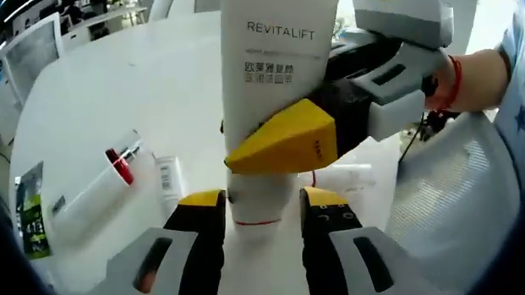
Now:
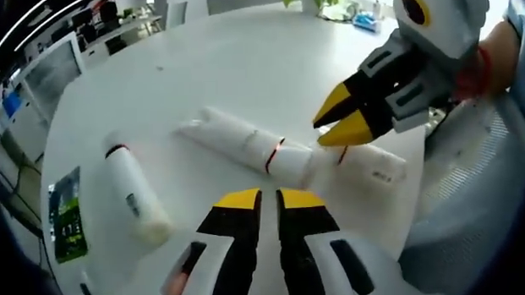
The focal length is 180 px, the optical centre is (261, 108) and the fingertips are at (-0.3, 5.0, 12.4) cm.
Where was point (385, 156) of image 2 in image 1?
[359, 172]
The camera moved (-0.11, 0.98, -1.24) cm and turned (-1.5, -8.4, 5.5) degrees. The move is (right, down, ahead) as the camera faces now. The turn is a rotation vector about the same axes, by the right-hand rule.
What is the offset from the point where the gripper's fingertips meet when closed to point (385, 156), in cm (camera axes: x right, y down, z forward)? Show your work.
In image 1: (359, 172)
Lens distortion: too large to triangulate
Estimated depth ≈ 16.1 cm
Right of the camera ≈ 13.8 cm
Down from the camera ≈ 5.4 cm
From the fingertips = (right, down, depth) - fingertips = (13.8, 5.4, 16.1) - (-0.3, 5.0, 12.4) = (14.1, 0.4, 3.7) cm
If I closed now, would that point be between the fingertips? no
